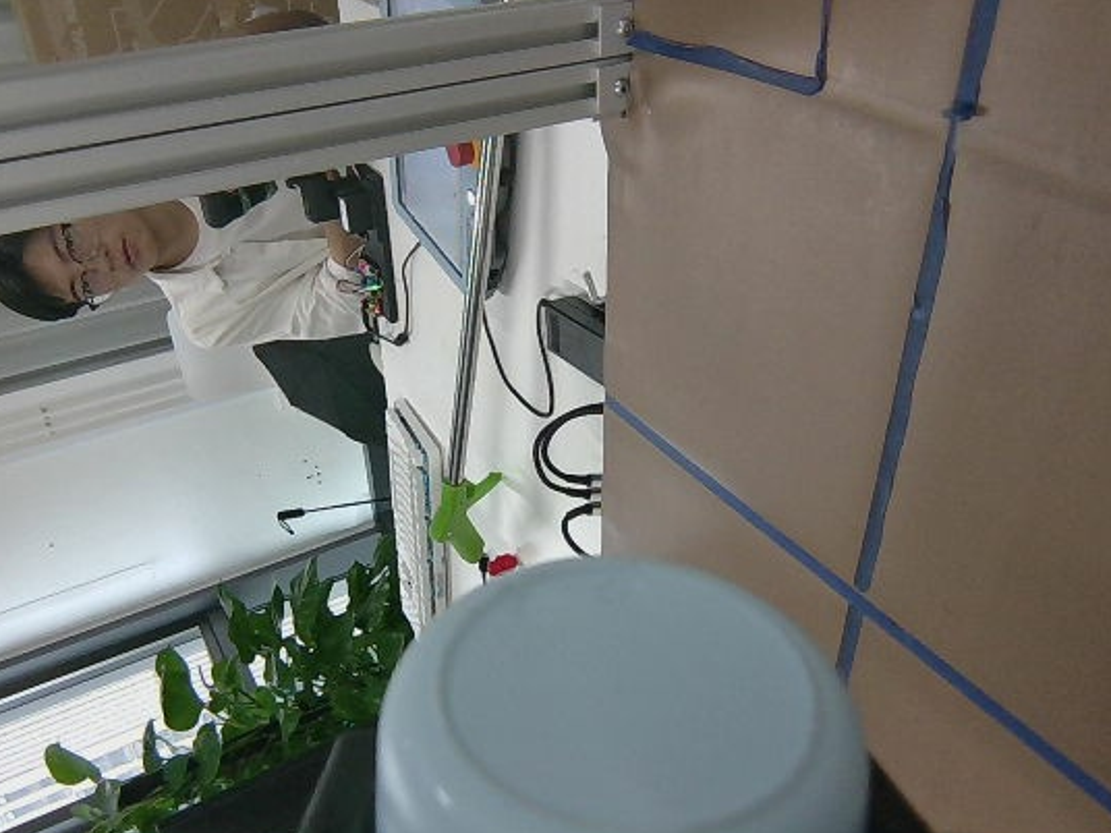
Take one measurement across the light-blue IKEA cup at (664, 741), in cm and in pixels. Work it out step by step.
Actual span ~ 5.5 cm
Endpoints: (380, 741), (861, 741)
Span in pixels = 861 - 380 = 481 px
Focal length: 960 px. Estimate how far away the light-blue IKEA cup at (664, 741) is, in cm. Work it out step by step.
Depth = focal length * actual span / span in pixels = 960 * 5.5 / 481 = 11.0 cm
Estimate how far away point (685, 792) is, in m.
0.10
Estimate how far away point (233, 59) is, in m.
0.43
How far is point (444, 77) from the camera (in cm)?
47.5
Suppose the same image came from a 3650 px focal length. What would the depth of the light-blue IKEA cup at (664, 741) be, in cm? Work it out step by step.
Depth = focal length * actual span / span in pixels = 3650 * 5.5 / 481 = 41.7 cm
